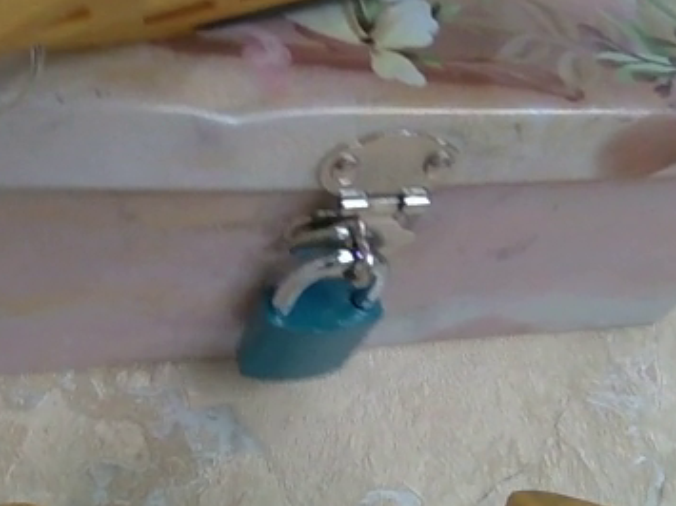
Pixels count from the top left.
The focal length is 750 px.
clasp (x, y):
column 383, row 168
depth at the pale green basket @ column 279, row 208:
not in view
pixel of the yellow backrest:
not in the image
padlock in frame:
Y
